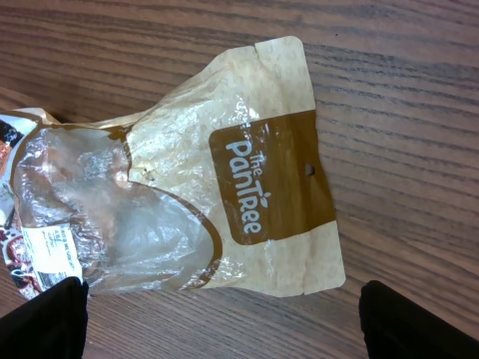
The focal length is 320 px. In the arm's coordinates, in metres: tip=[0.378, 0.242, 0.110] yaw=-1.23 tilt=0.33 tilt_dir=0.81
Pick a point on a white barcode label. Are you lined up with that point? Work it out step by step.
White barcode label: at (49, 242)
Spot straight below the gripper: (256, 219)
Error right in the picture ≈ -0.129 m
Error up in the picture ≈ -0.021 m
Picture right, in the arm's axes = (cos(yaw), sin(yaw)) = (cos(-1.23), sin(-1.23)) = (0.334, -0.942)
Picture up, in the arm's axes = (-sin(yaw), cos(yaw)) = (0.942, 0.334)
Move = error right * picture right + error up * picture up = -0.129 * (0.334, -0.942) + (-0.021) * (0.942, 0.334) = (-0.063, 0.115) m
Target = tip + move = (0.378, 0.242) + (-0.063, 0.115) = (0.315, 0.357) m
Distance to move = sqrt((-0.063)^2 + 0.115^2) = 0.131 m
Lined up (within 0.02 m)? 0.131 >= 0.02, so no
